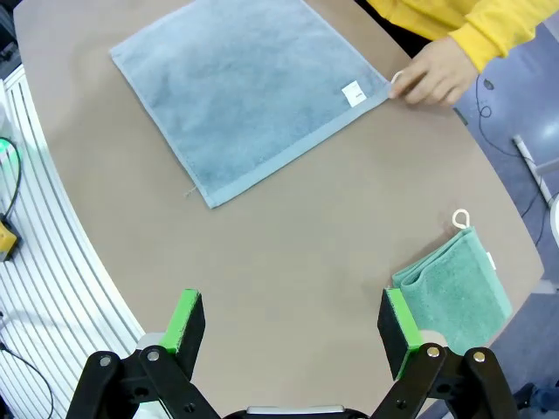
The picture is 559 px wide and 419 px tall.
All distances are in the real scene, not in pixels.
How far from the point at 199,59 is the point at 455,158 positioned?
0.443 m

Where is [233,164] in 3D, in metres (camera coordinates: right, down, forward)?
(-0.065, -0.068, 0.428)

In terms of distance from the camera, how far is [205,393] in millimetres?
379

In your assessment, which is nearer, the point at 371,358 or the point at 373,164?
the point at 371,358

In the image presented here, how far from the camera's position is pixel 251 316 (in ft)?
1.313

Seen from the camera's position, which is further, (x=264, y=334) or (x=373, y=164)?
(x=373, y=164)

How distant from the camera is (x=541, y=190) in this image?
1.450 meters

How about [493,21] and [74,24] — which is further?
[74,24]

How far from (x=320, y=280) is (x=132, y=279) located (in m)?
0.256

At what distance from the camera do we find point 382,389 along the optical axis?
1.301 feet

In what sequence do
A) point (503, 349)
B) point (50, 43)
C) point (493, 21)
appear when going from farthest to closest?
1. point (503, 349)
2. point (50, 43)
3. point (493, 21)

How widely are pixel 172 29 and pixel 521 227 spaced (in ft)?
2.334

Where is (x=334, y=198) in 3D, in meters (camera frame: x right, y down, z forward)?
(0.073, -0.022, 0.433)

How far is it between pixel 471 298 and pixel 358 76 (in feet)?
1.273

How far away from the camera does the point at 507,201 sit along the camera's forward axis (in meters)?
0.463

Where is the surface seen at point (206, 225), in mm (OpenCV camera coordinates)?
(-99, 15, 414)

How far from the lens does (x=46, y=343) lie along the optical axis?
18.95 inches

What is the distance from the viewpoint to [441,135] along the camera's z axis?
466mm

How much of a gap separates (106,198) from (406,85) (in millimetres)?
472

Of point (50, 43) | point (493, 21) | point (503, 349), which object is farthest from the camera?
point (503, 349)

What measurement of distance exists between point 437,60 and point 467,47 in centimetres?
5.7

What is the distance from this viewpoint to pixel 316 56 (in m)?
0.467

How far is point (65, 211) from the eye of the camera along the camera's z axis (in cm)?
52.7
